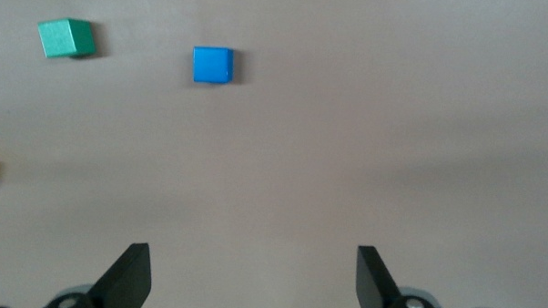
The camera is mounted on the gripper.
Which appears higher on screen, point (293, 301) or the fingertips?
the fingertips
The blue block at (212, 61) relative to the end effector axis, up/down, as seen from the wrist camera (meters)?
up by 0.111
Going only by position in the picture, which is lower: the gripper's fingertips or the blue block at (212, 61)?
the gripper's fingertips
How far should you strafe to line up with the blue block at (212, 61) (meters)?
left by 0.082
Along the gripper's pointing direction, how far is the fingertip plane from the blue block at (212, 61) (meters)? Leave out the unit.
0.347
